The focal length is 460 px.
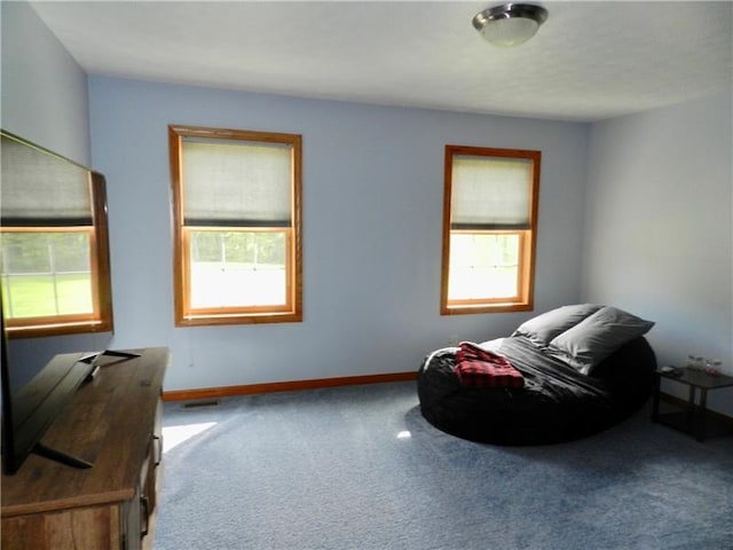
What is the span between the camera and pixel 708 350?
3504 mm

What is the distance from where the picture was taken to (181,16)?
90.1 inches

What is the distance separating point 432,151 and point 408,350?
1812mm

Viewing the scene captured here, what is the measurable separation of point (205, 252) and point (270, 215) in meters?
0.60

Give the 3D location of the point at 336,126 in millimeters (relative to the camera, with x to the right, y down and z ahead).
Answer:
(-253, -1236, 3828)

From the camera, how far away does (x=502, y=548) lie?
2039mm

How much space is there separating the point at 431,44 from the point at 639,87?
178 centimetres

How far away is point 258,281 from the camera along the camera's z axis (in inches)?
152

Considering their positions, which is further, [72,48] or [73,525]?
[72,48]

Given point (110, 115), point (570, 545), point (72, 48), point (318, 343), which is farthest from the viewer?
point (318, 343)

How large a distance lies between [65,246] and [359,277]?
8.39 feet

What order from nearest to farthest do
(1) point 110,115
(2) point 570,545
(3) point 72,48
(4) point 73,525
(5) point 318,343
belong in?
(4) point 73,525
(2) point 570,545
(3) point 72,48
(1) point 110,115
(5) point 318,343

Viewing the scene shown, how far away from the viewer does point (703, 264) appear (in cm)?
353

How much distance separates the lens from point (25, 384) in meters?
1.33

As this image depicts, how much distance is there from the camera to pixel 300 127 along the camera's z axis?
12.3 ft

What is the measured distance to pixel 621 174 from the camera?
4250 mm

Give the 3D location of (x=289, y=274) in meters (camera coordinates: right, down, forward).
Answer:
(-0.66, 0.00, 3.91)

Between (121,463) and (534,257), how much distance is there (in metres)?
4.04

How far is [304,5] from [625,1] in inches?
57.9

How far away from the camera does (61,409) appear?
163 centimetres

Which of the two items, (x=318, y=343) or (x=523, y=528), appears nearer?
(x=523, y=528)

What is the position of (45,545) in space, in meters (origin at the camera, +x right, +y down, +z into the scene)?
(-0.87, 0.73, 1.24)

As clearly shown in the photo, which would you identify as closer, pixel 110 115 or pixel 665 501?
pixel 665 501
